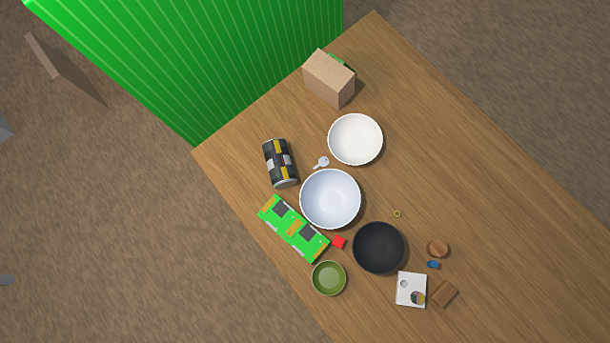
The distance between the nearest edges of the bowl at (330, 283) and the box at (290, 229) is 1.0 cm.
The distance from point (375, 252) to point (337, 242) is 9.6 cm.
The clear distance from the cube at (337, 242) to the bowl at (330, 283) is 3.3 cm.
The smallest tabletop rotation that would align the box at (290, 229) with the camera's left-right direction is 42°.
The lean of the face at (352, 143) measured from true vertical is 90°.
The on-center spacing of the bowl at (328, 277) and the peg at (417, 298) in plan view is 20.9 cm.
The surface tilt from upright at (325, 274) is 89°.
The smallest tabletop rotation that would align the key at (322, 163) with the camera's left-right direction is 33°.
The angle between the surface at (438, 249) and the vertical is 90°.
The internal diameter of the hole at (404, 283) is 1.7 cm.
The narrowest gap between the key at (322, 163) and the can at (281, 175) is 5.2 cm.
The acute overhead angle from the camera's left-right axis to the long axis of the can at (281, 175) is 74°.
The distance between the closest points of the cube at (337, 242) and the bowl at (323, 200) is 2.0 cm.
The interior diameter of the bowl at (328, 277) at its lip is 7.9 cm.
